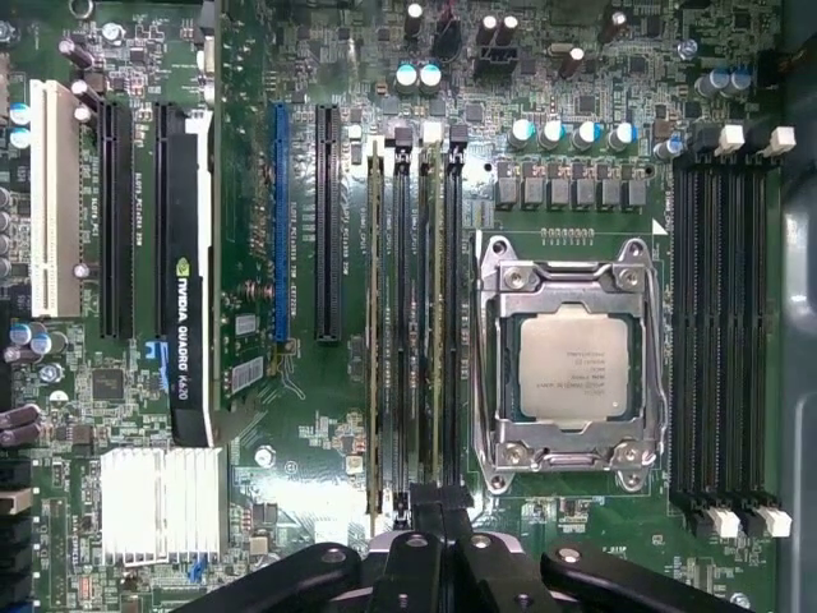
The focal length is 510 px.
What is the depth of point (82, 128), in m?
0.194
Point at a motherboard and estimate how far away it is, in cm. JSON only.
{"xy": [338, 254], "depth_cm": 19.9}
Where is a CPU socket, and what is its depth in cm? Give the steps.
Position in the image: (568, 396)
Edges: (568, 262), (568, 470)
Span in pixels = 470 - 262 = 208 px
Real span ≈ 8.3 cm
Depth = focal length * real span / span in pixels = 510 * 8.3 / 208 = 20.4 cm
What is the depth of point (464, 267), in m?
0.202
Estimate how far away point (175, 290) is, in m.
0.130
